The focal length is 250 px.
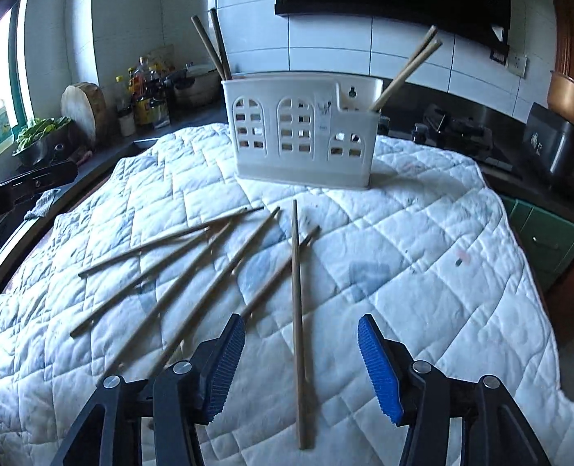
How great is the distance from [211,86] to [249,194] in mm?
849

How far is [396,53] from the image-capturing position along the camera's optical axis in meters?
0.73

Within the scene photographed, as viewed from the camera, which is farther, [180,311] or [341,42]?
[341,42]

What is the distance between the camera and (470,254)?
222mm

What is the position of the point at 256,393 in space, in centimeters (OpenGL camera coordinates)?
(-2.1, -10.4, -13.9)

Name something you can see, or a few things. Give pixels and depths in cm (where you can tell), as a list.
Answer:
- round wooden chopping block (83, 113)
- white plastic utensil holder (304, 133): 28.6 cm
- quilted white cloth (423, 264): 21.7 cm
- black appliance (562, 150)

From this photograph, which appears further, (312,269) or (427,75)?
(427,75)

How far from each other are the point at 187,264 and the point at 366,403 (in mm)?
196

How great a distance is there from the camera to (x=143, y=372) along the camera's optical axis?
146 millimetres

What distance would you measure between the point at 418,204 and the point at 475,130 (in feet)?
1.88

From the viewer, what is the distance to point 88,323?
0.17 metres

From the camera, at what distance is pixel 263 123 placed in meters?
0.29

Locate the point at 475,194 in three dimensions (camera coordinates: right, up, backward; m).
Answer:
(0.292, 0.068, -0.313)

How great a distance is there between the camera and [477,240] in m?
0.24

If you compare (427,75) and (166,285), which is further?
(427,75)

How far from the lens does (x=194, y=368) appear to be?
0.234ft

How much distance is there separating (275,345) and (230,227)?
0.14 m

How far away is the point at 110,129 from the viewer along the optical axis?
0.75 metres
